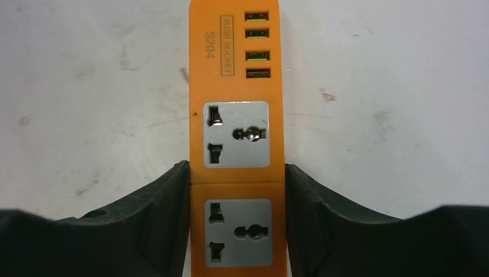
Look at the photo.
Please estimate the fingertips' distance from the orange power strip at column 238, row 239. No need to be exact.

4 cm.

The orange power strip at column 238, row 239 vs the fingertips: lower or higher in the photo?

Lower.

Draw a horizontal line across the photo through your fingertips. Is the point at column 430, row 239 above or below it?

Below.

